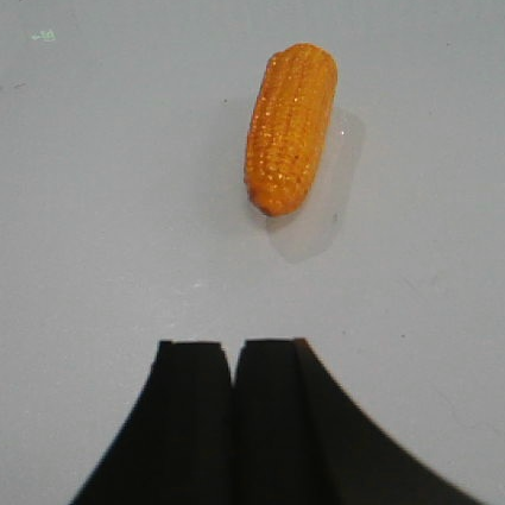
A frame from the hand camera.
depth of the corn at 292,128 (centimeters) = 31.7
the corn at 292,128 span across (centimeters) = 4.3
